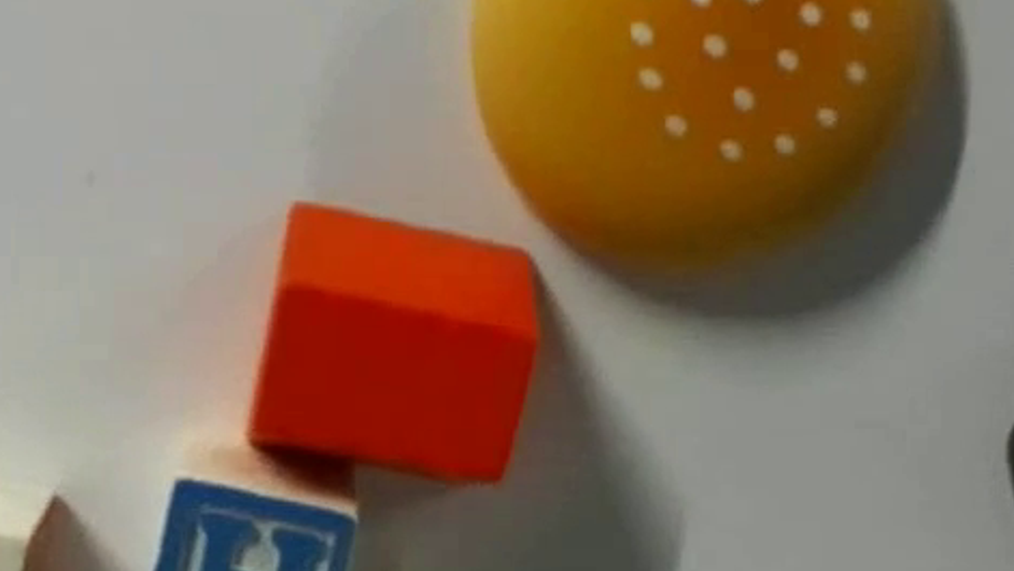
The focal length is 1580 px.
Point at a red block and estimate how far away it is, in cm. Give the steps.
Position in the image: (397, 365)
Endpoints: (270, 321), (530, 372)
Size in pixels = √((530 − 270)² + (372 − 321)²) = 265 px
True size ≈ 3.9 cm
Distance from the camera = focal length × true size ÷ size in pixels = 1580 × 3.9 ÷ 265 = 23.3 cm
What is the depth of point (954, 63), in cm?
24.8
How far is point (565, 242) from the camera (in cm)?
25.7
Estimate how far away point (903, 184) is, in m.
0.254
